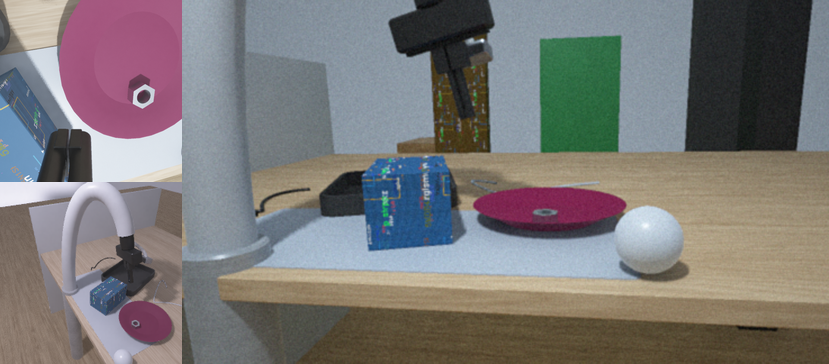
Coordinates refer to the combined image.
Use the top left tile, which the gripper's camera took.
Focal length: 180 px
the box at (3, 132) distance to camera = 147 millimeters
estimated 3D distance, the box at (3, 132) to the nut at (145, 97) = 196 millimeters
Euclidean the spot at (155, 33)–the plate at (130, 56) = 46 millimeters
